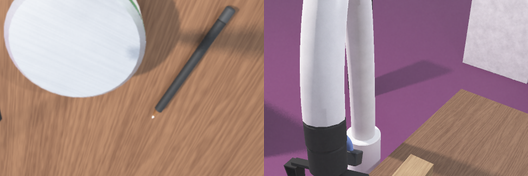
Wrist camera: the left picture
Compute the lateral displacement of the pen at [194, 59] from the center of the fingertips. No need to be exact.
For the pen at [194, 59]: 4 cm right.
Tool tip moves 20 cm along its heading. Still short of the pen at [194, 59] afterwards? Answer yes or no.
no
